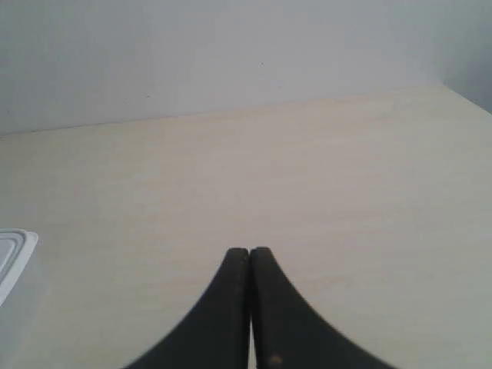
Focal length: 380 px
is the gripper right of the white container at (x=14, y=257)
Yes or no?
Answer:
yes
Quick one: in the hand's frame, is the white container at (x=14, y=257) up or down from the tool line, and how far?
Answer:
down 4.3 inches
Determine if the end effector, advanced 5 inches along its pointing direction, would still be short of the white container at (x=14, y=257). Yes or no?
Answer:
yes
